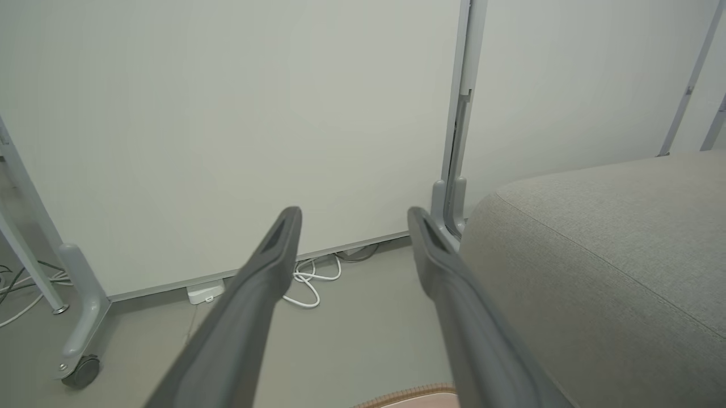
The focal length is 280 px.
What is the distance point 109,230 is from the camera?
614 mm

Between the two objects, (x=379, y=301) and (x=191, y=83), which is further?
(x=379, y=301)

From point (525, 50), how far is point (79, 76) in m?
1.038

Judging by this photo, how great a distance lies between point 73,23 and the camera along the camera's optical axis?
452 mm

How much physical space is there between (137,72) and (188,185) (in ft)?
0.801

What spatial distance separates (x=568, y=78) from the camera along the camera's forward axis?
85.5cm

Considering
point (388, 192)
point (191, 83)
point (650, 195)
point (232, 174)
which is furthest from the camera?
point (388, 192)

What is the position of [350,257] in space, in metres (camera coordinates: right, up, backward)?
(-0.039, -0.206, -0.912)

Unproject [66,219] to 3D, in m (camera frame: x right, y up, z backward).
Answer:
(-0.644, -0.053, -0.574)

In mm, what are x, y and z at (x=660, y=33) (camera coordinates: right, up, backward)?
(1041, 566, -898)

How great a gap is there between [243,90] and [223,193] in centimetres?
24.6

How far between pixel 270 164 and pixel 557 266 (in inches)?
23.95

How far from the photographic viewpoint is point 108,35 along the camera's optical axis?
477 mm

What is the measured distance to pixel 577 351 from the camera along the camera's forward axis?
0.381 metres

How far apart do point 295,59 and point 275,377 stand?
26.75 inches

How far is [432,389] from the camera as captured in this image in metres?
0.393

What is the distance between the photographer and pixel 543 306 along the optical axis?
0.433 m

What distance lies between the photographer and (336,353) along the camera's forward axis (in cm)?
61.8

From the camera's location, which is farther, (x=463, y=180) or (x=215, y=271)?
(x=463, y=180)

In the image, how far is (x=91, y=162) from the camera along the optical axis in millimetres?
549

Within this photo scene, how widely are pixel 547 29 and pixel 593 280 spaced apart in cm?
72.9

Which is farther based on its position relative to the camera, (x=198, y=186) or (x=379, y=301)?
(x=379, y=301)

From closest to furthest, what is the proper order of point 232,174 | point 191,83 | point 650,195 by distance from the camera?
point 650,195
point 191,83
point 232,174
